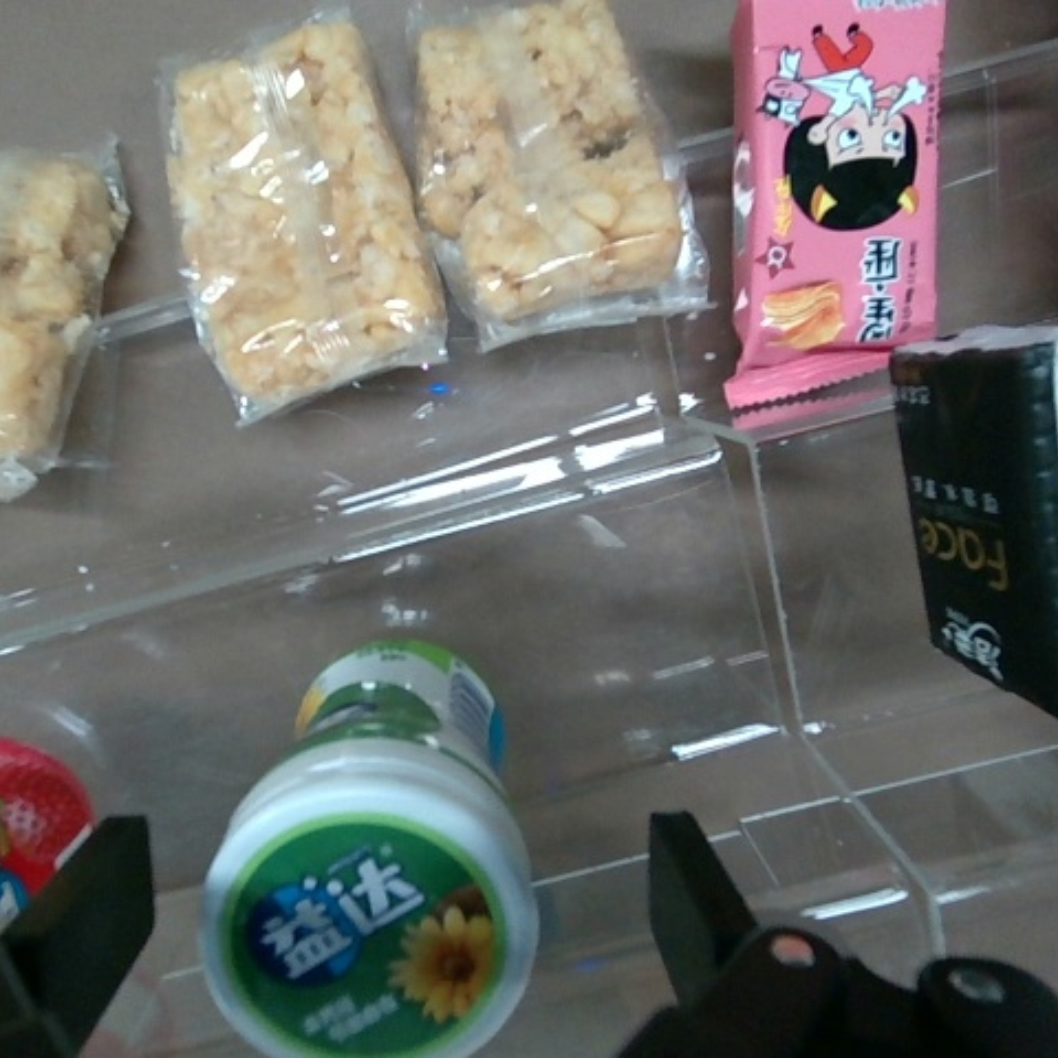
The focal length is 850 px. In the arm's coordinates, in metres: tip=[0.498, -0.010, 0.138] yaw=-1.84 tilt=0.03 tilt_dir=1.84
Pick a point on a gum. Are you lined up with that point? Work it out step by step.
Gum: pixel (378, 882)
Going straight down, the gripper lands at: (408, 821)
Offset right in the image ≈ -0.002 m
Offset up in the image ≈ 0.001 m
Image right, in the arm's axes = (cos(yaw), sin(yaw)) = (cos(-1.84), sin(-1.84)) = (-0.266, -0.964)
Image up, in the arm's axes = (-sin(yaw), cos(yaw)) = (0.964, -0.266)
Move = offset right · image right + offset up · image up = -0.002 · (-0.266, -0.964) + 0.001 · (0.964, -0.266) = (0.001, 0.002) m
Goal = tip + move = (0.498, -0.010) + (0.001, 0.002) = (0.499, -0.008) m
Length of the move = √(0.001² + 0.002²) = 0.002 m
Lined up (within 0.02 m)? 0.002 < 0.02, so yes
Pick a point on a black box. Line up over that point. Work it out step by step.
Black box: pixel (1026, 519)
Going straight down, the gripper lands at: (408, 821)
Offset right in the image ≈ 0.115 m
Offset up in the image ≈ 0.053 m
Image right, in the arm's axes = (cos(yaw), sin(yaw)) = (cos(-1.84), sin(-1.84)) = (-0.266, -0.964)
Image up, in the arm's axes = (-sin(yaw), cos(yaw)) = (0.964, -0.266)
Move = offset right · image right + offset up · image up = 0.115 · (-0.266, -0.964) + 0.053 · (0.964, -0.266) = (0.021, -0.125) m
Goal = tip + move = (0.498, -0.010) + (0.021, -0.125) = (0.519, -0.135) m
Length of the move = √(0.021² + (-0.125)²) = 0.127 m
Already lined up (within 0.02 m)? 0.127 ≥ 0.02, so no
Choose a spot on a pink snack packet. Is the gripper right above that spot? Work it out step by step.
Pink snack packet: pixel (827, 188)
Going straight down, the gripper lands at: (408, 821)
Offset right in the image ≈ 0.104 m
Offset up in the image ≈ 0.128 m
Image right, in the arm's axes = (cos(yaw), sin(yaw)) = (cos(-1.84), sin(-1.84)) = (-0.266, -0.964)
Image up, in the arm's axes = (-sin(yaw), cos(yaw)) = (0.964, -0.266)
Move = offset right · image right + offset up · image up = 0.104 · (-0.266, -0.964) + 0.128 · (0.964, -0.266) = (0.096, -0.134) m
Goal = tip + move = (0.498, -0.010) + (0.096, -0.134) = (0.594, -0.144) m
Length of the move = √(0.096² + (-0.134)²) = 0.165 m
Lined up (within 0.02 m)? 0.165 ≥ 0.02, so no
